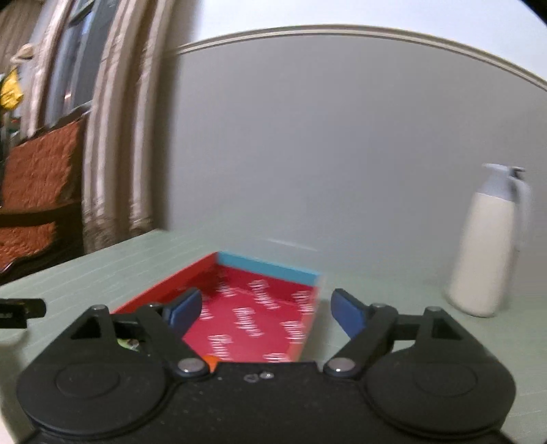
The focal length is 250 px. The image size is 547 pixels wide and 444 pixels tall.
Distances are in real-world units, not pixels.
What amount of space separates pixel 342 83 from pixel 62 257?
0.91 meters

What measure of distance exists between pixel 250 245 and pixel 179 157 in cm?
30.7

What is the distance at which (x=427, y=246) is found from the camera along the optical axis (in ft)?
1.49

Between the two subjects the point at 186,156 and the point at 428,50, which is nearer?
the point at 428,50

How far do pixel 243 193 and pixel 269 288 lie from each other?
285 mm

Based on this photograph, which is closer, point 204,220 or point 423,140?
point 423,140

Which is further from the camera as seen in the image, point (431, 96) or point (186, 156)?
point (186, 156)

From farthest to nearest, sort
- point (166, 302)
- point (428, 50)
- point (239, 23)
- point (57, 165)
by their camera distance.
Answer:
point (57, 165)
point (239, 23)
point (428, 50)
point (166, 302)

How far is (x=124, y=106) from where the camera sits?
0.54m

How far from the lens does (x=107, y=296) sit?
1.018ft

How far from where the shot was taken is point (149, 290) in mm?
250

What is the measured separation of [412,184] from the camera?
1.453 ft

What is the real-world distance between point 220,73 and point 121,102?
0.28 metres

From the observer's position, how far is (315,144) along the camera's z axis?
50.1 cm

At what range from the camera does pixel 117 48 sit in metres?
0.45

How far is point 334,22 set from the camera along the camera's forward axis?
41.0 centimetres

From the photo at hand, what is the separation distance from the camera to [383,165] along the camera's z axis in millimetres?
459

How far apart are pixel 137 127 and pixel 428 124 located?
2.276 ft

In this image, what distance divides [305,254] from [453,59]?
57.1 cm

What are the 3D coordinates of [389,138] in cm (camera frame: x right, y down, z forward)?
(24.3, -18.9, 44.0)

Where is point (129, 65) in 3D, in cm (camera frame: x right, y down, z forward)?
(-38.1, -45.7, 49.5)

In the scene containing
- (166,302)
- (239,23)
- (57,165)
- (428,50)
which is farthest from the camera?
(57,165)

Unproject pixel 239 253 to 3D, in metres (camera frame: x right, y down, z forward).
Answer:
(-0.073, 0.052, 0.623)
